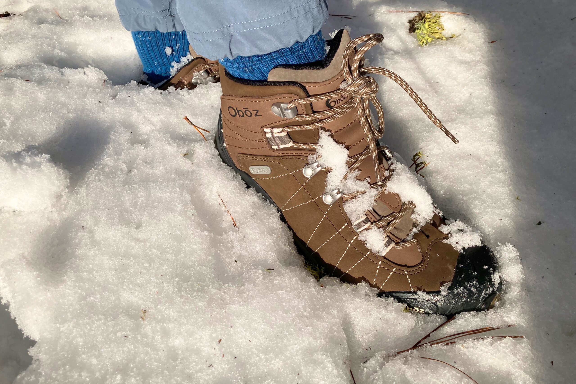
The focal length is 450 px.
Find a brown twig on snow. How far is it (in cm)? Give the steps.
Pixel: (455, 337)
Edge pixels: (392, 355), (523, 337)
Span in the image = √((523 - 392)² + (355 - 337)²) = 132 px
Actual span ≈ 10.8 cm
Depth = focal length · actual span / span in the image = 450 · 10.8 / 132 = 36.8 cm
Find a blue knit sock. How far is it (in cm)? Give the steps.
Pixel: (276, 59)
Edge pixels: (228, 71), (324, 45)
Span in the image = √((324 - 228)² + (71 - 45)²) = 99 px
Actual span ≈ 7.8 cm
Depth = focal length · actual span / span in the image = 450 · 7.8 / 99 = 35.5 cm
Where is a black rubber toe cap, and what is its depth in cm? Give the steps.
Pixel: (461, 286)
Edge pixels: (412, 310), (497, 268)
Span in the image = √((497 - 412)² + (310 - 268)²) = 95 px
Actual span ≈ 7.8 cm
Depth = focal length · actual span / span in the image = 450 · 7.8 / 95 = 36.9 cm
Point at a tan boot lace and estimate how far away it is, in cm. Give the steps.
Pixel: (362, 106)
Edge pixels: (348, 43), (397, 247)
Span in the image = √((397 - 348)² + (247 - 43)²) = 210 px
Actual span ≈ 16.4 cm
Depth = focal length · actual span / span in the image = 450 · 16.4 / 210 = 35.1 cm
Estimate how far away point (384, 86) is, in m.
0.51
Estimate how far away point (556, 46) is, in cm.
51.7
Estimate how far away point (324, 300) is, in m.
0.37
